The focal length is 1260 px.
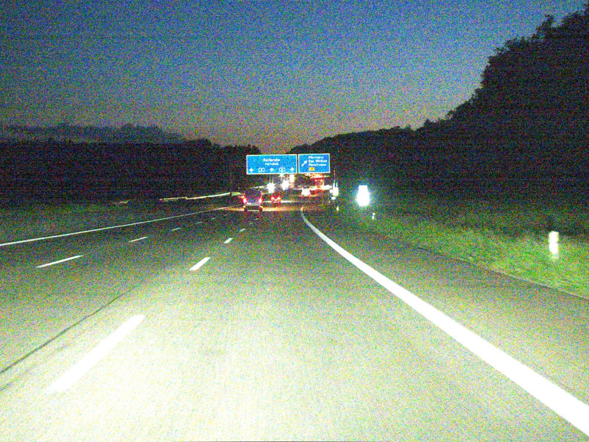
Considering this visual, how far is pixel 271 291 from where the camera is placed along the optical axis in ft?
73.6

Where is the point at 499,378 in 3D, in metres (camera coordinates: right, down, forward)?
(1.86, 1.42, 11.51)

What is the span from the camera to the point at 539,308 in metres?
19.4

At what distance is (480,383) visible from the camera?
11182 mm

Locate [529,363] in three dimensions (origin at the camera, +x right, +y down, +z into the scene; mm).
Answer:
(2333, 1403, 12539)

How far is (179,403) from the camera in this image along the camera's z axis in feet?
32.1

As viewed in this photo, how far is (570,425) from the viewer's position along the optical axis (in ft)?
29.5

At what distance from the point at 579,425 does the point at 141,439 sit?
10.3 ft

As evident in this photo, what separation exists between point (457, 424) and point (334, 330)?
21.2 ft

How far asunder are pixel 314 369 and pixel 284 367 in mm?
306

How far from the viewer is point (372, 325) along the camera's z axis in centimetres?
1644

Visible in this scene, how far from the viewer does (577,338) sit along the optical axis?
15.1m

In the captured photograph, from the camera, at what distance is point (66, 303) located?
1882cm

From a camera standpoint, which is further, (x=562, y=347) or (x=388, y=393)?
(x=562, y=347)

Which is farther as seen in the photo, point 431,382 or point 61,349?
point 61,349

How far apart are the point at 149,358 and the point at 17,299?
7857 millimetres

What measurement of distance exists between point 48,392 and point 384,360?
3.77 meters

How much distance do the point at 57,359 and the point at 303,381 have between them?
2715mm

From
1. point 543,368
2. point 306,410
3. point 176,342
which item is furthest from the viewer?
point 176,342

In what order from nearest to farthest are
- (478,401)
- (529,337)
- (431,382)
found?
1. (478,401)
2. (431,382)
3. (529,337)

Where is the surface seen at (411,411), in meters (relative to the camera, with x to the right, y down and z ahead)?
(0.89, 1.43, 9.55)

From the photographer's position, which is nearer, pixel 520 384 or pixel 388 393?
pixel 388 393

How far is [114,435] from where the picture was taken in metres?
8.42
